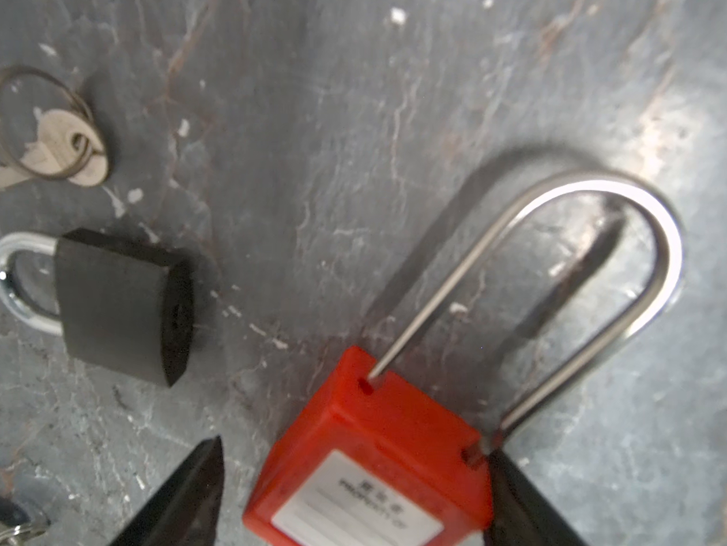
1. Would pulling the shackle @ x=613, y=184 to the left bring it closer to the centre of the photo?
Yes.
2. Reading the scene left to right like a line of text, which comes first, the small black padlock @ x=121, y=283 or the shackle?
The small black padlock.
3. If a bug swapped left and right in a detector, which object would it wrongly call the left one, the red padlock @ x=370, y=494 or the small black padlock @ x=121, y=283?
The red padlock.
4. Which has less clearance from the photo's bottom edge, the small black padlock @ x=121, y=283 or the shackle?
The small black padlock.
